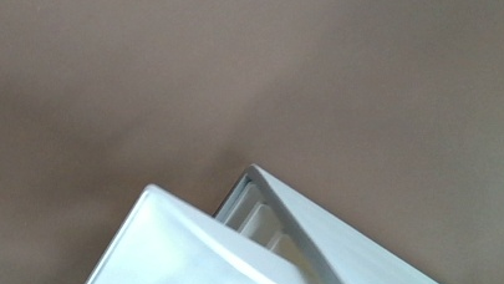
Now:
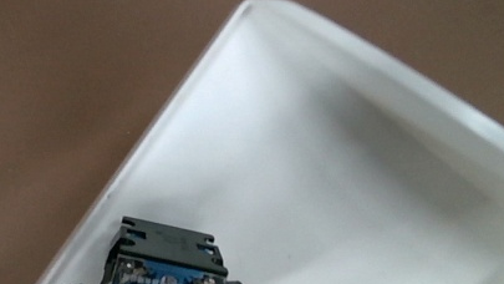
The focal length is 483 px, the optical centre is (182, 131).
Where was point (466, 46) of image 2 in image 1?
[359, 112]
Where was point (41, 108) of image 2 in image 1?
[43, 180]
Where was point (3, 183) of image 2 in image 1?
[20, 233]
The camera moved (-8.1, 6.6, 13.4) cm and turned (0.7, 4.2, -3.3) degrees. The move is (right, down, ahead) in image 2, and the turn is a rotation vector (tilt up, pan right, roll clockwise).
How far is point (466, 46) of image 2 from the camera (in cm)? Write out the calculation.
Match in image 1: (359, 112)
Lens distortion: small
Without the rotation = (359, 112) rotated by (-0.7, -4.2, 3.3) degrees = (320, 127)
Shift in x = 320 - 466 = -146 px
Pixels from centre = 320 - 182 = 138 px
Depth = (focal length * move right - pixels from centre * move ahead) / shift = (483 * (-8.1) - 138 * 13.4) / (-146) = (-3912.3 - 1849.2) / (-146) = -5761.5 / (-146) = 39.5 cm
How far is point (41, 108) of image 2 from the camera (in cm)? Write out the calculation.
Match in image 1: (43, 180)
Lens distortion: small
Without the rotation = (43, 180) rotated by (-0.7, -4.2, 3.3) degrees = (1, 178)
Shift in y = 178 - 108 = 70 px
Pixels from centre = 178 - 131 = 47 px
Depth = (focal length * move down - pixels from centre * move ahead) / shift = (483 * 6.6 - 47 * 13.4) / 70 = (3187.8 - 629.8) / 70 = 2558 / 70 = 36.5 cm
